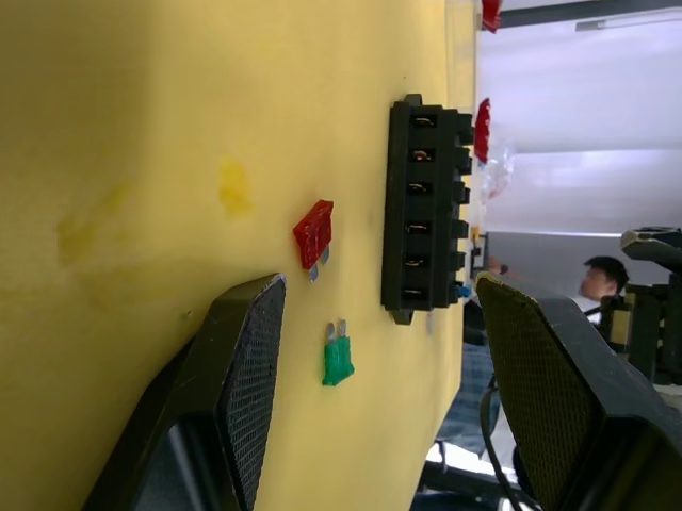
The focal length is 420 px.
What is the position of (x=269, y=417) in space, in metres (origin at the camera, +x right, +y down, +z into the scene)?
(-0.014, 0.032, 0.079)

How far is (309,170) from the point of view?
0.121 metres

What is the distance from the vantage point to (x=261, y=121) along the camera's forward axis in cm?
9.8

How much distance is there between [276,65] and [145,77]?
0.041 metres

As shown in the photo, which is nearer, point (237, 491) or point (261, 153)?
point (237, 491)

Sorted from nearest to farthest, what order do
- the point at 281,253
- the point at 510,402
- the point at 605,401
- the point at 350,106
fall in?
the point at 605,401
the point at 510,402
the point at 281,253
the point at 350,106

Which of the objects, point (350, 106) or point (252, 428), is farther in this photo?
point (350, 106)

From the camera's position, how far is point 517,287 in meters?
0.080

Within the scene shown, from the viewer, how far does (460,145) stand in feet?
0.678

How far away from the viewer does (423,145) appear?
19.7 centimetres

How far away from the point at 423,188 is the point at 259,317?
145mm

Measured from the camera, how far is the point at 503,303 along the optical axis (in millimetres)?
83

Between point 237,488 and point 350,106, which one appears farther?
point 350,106

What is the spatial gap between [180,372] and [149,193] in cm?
3.1

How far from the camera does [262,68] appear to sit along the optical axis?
97 millimetres

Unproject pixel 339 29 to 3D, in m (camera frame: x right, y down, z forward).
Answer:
(0.000, -0.072, 0.135)

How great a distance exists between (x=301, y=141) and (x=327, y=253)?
3.8 centimetres

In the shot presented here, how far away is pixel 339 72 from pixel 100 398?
0.377 feet

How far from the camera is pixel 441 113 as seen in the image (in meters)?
0.195

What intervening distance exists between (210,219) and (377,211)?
116mm

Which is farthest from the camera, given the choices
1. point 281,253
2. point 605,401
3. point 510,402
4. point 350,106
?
point 350,106

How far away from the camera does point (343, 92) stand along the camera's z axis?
5.58 inches

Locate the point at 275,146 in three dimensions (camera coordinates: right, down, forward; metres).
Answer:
(-0.016, -0.026, 0.104)
